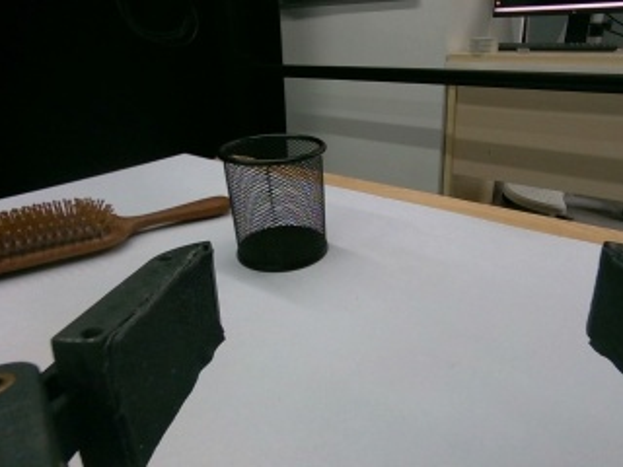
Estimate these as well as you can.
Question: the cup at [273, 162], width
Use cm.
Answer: The cup at [273, 162] is roughly 7.5 cm across.

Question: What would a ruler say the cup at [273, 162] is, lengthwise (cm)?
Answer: The physical length of the cup at [273, 162] comes to roughly 12.4 cm.

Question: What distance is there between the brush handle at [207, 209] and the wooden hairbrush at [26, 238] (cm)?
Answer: distance from the brush handle at [207, 209] to the wooden hairbrush at [26, 238] is roughly 15.8 cm

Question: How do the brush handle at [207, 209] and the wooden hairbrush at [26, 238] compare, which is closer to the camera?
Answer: Of the brush handle at [207, 209] and the wooden hairbrush at [26, 238], the one in front from the camera's view is the wooden hairbrush.

